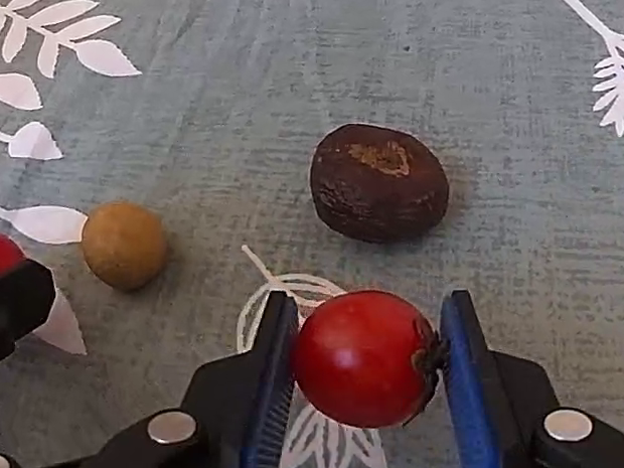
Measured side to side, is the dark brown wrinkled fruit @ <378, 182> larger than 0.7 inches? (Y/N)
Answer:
Y
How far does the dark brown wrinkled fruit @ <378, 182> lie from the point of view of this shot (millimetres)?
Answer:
roughly 173 millimetres
